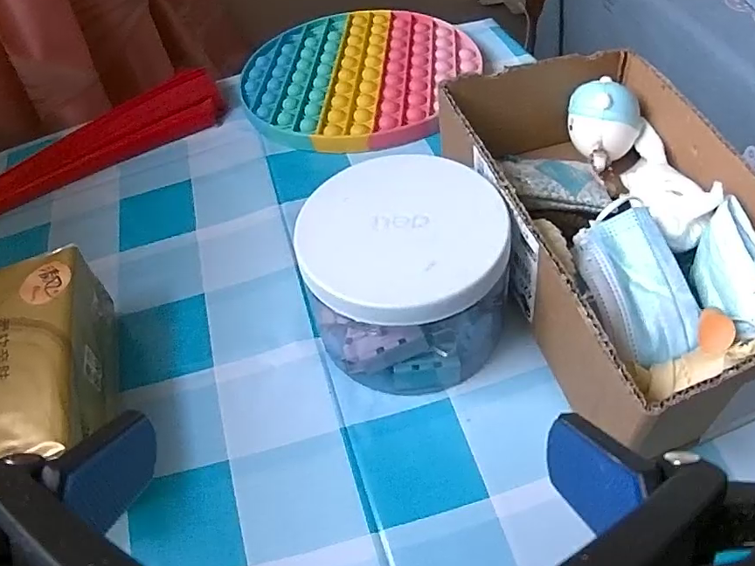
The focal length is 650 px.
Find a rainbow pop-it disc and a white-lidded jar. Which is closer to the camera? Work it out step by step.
Rainbow pop-it disc: at (359, 77), depth ≈ 49.4 cm
White-lidded jar: at (402, 235), depth ≈ 28.6 cm
Comparison: 28.6 < 49.4
Closer to the camera: white-lidded jar
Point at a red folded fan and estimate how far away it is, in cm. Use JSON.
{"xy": [72, 161], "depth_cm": 46.9}
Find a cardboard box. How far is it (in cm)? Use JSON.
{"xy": [744, 379], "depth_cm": 22.3}
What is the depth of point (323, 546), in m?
0.263
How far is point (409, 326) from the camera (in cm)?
26.9
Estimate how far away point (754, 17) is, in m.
0.748
